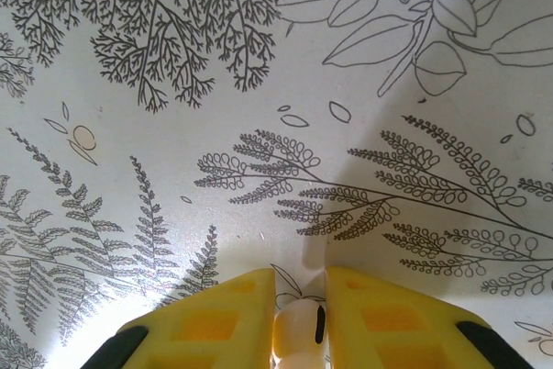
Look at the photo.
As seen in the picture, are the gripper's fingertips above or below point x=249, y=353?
Above.
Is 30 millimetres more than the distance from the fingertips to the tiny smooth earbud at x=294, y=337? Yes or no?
Yes.
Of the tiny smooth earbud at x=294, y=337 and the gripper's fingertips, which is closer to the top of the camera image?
The gripper's fingertips.
